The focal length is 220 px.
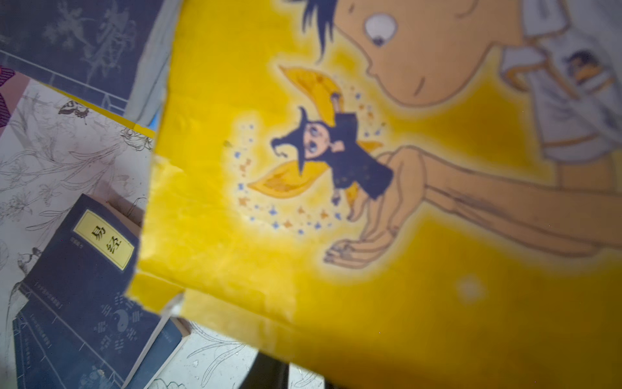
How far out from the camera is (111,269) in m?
0.266

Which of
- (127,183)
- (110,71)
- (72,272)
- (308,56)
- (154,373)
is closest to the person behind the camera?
(308,56)

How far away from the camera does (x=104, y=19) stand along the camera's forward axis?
5.39 inches

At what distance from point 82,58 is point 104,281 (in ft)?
0.793

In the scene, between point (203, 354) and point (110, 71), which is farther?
point (203, 354)

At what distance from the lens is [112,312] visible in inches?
9.97

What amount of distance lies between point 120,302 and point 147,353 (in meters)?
0.063

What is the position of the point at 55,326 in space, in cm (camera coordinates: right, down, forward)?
(-29.4, 15.2, 25.7)

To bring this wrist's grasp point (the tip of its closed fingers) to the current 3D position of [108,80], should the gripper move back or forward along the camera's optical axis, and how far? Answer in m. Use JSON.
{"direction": "forward", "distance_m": 0.041}

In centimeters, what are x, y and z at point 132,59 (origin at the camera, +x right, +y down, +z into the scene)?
(-10.5, -7.4, 13.3)

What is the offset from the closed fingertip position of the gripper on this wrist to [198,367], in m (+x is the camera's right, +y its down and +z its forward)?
(-0.123, 0.143, 0.159)

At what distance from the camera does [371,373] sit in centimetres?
6.8

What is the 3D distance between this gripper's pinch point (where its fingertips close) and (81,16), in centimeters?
21.4

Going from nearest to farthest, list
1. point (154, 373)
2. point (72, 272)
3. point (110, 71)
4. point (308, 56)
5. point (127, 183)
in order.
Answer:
point (308, 56)
point (110, 71)
point (154, 373)
point (72, 272)
point (127, 183)

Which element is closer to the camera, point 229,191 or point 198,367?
point 229,191

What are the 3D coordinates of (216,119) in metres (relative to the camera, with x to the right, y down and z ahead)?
(-0.031, -0.023, 0.076)

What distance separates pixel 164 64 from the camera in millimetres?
140

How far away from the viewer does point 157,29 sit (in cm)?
13.1

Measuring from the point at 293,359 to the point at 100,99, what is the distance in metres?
0.176

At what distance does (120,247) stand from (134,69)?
23.0 centimetres

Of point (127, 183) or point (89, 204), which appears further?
point (127, 183)

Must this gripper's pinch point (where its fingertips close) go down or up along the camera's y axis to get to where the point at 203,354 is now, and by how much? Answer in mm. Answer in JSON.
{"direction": "down", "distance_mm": 130}

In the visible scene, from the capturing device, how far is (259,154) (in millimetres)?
75

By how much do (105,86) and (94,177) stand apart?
27.4 centimetres

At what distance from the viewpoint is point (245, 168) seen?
0.246ft

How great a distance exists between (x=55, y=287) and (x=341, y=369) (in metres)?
0.383

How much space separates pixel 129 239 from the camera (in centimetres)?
26.9
